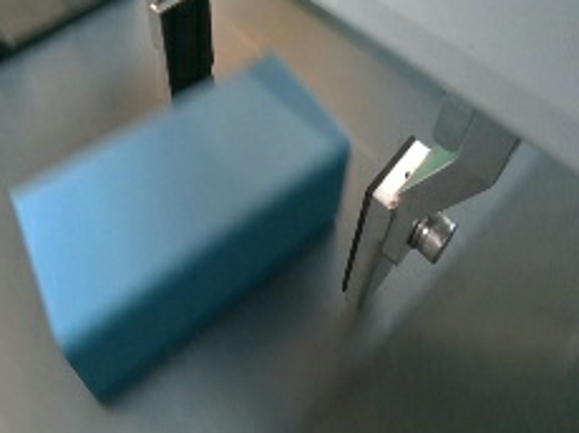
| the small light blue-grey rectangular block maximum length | 98 mm. |
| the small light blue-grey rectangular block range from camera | 115 mm. |
